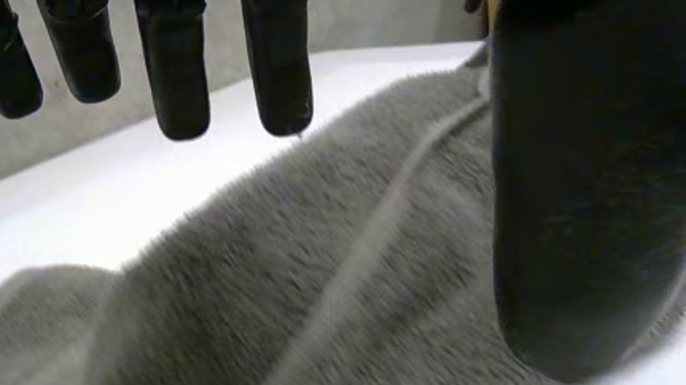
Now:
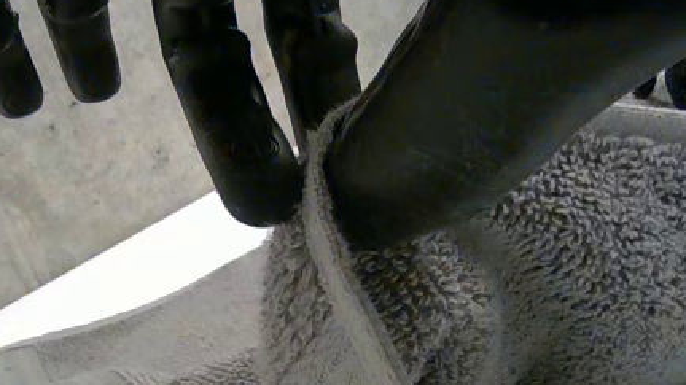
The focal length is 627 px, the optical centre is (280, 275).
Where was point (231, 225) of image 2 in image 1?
[120, 175]
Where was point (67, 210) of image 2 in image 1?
out of view
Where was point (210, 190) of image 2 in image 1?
[113, 129]
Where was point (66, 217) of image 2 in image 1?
out of view
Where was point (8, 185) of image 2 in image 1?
out of view
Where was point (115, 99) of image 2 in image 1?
hidden
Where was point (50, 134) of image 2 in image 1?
out of view
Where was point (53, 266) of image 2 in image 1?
out of view
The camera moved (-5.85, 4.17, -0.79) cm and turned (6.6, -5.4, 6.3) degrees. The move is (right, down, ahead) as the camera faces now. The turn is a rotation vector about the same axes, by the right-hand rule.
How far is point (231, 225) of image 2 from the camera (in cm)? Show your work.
Same point in image 1: (120, 175)
Lens distortion: small
Corrected for the turn = (120, 175) rotated by (-6.6, 5.4, -6.3) degrees = (177, 264)
Disparity in x = 177 - 231 = -54 px
Pixels from centre = 177 - 280 = -103 px
Depth = (focal length * move right - pixels from centre * move ahead) / disparity = (627 * (-5.85) - (-103) * (-0.79)) / (-54) = (-3667.95 - 81.37) / (-54) = -3749.32 / (-54) = 69.4 cm
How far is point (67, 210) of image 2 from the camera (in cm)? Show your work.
Same point in image 1: out of view, so can't triangulate
Estimated depth ≈ 71.7 cm
